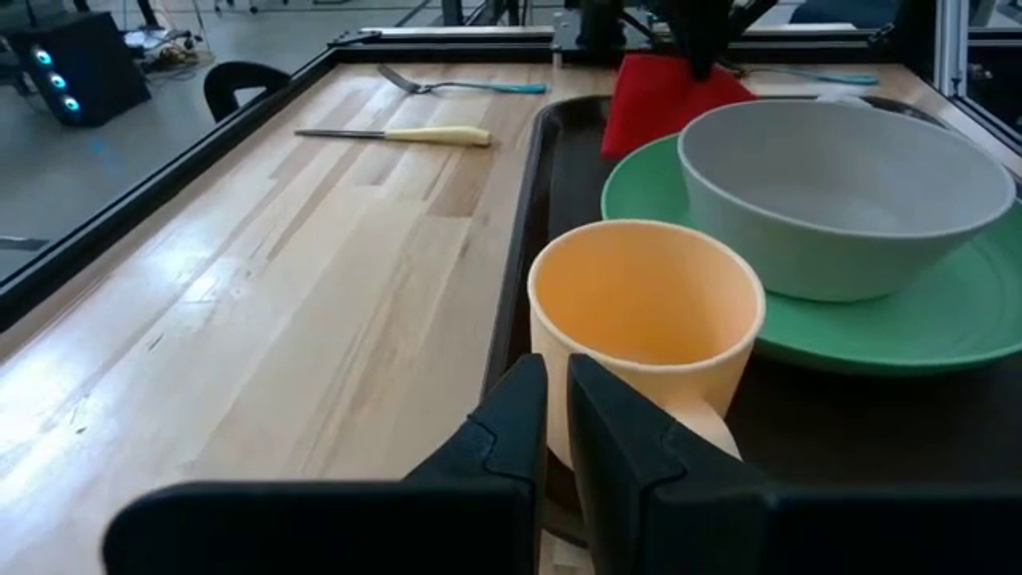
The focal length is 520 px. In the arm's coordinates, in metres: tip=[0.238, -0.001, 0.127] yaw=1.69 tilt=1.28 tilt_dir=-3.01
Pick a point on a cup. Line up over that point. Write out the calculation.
Cup: pixel (649, 312)
Spot straight below the gripper: below the picture
Gap right in the picture ≈ 0.049 m
Gap up in the picture ≈ 0.111 m
Picture right, in the arm's axes = (cos(yaw), sin(yaw)) = (cos(1.69), sin(1.69)) = (-0.119, 0.993)
Picture up, in the arm's axes = (-sin(yaw), cos(yaw)) = (-0.993, -0.119)
Move = gap right × picture right + gap up × picture up = 0.049 × (-0.119, 0.993) + 0.111 × (-0.993, -0.119) = (-0.116, 0.035) m
Target = tip + move = (0.238, -0.001) + (-0.116, 0.035) = (0.122, 0.034) m
Length of the move = √((-0.116)² + 0.035²) = 0.121 m
Lined up before the move (within 0.02 m)? 0.121 ≥ 0.02, so no
